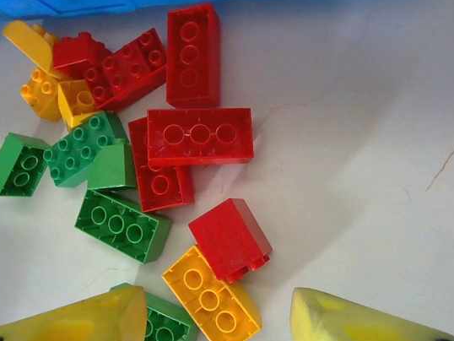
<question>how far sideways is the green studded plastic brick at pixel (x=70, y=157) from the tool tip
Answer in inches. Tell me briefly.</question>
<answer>About 4.3 in left.</answer>
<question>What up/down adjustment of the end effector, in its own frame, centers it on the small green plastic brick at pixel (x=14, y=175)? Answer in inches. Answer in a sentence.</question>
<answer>It's 1.5 in down in the gripper's frame.</answer>
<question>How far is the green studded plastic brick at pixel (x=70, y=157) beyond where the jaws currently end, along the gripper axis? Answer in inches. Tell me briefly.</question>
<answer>6.2 in.</answer>
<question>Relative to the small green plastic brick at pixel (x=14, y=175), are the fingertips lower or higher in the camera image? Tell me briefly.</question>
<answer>The fingertips are lower in the camera image.</answer>
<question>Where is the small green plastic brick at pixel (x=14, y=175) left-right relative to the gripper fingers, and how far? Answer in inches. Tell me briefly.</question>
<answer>Best guess: 6.3 in left.</answer>
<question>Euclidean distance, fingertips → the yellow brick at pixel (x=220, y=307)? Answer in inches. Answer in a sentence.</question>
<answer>It's 4.7 in.</answer>
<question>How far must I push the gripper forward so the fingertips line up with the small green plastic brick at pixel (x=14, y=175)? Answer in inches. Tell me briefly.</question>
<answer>6.4 in more.</answer>
